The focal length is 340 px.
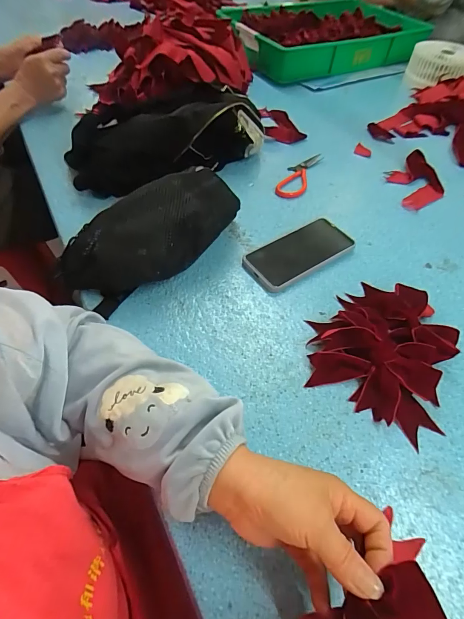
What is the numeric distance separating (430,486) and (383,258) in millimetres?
312

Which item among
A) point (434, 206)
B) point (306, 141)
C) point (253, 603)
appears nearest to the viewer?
point (253, 603)

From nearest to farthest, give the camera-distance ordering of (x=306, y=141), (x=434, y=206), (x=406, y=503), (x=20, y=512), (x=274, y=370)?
(x=20, y=512)
(x=406, y=503)
(x=274, y=370)
(x=434, y=206)
(x=306, y=141)

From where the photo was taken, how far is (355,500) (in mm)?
254

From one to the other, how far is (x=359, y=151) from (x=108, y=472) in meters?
0.71

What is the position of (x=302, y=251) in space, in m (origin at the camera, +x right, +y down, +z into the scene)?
(0.101, -0.083, 0.487)

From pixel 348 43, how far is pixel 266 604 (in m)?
1.11

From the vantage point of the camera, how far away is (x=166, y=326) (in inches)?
16.87

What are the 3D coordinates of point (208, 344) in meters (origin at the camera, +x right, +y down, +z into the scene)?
(-0.028, 0.042, 0.414)

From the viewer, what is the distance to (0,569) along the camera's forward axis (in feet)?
0.63

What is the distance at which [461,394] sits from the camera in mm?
385

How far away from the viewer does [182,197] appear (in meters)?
0.46

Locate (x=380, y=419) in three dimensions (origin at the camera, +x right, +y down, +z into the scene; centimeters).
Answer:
(15.7, 11.6, 36.1)

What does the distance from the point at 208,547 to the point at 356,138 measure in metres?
0.77

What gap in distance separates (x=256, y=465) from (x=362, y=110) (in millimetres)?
849

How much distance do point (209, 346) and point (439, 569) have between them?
0.30 metres

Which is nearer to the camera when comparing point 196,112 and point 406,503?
point 406,503

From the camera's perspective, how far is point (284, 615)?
26.6 cm

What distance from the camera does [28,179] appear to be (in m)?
0.78

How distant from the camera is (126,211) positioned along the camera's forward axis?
16.36 inches

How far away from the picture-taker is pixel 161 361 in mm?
316

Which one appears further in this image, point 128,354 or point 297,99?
point 297,99

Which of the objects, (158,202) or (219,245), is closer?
(158,202)
